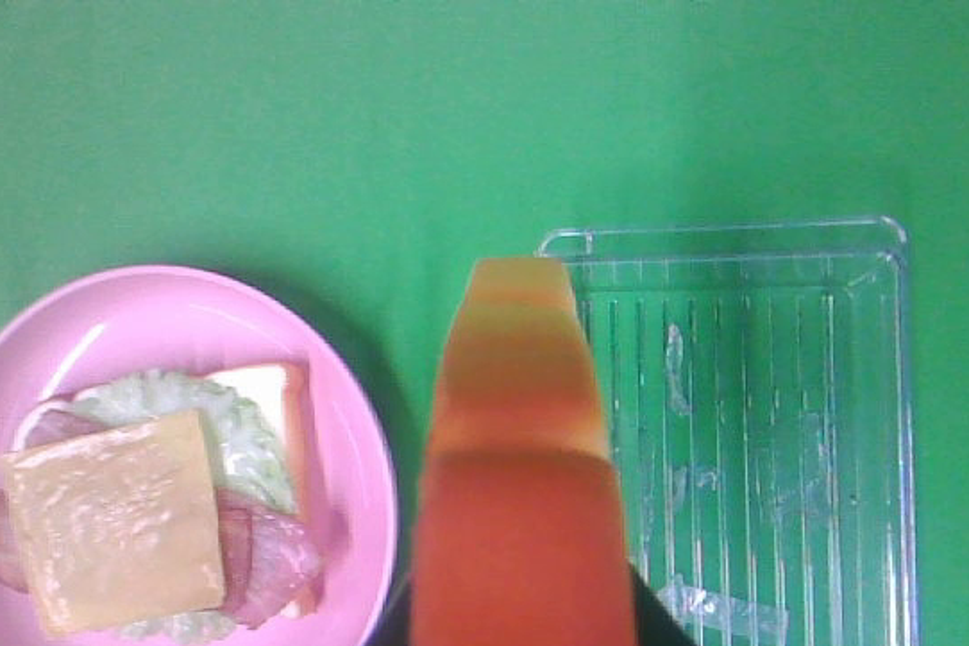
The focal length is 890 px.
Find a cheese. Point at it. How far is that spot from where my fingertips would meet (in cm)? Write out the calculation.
Where the fingertips would meet: pixel (505, 631), depth ≈ 12.0 cm
Cheese: pixel (113, 509), depth ≈ 36.9 cm
Forward = object depth - fingertip depth = 36.9 - 12.0 = 24.9 cm
Right of the fingertips ≈ -16.0 cm
Down from the fingertips ≈ 1.4 cm
Distance = √(forward² + right² + down²) = √(24.9² + (-16.0)² + 1.4²) = 29.6 cm
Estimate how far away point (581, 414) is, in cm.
9.6
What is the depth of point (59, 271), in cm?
41.1
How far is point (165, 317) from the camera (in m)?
0.40
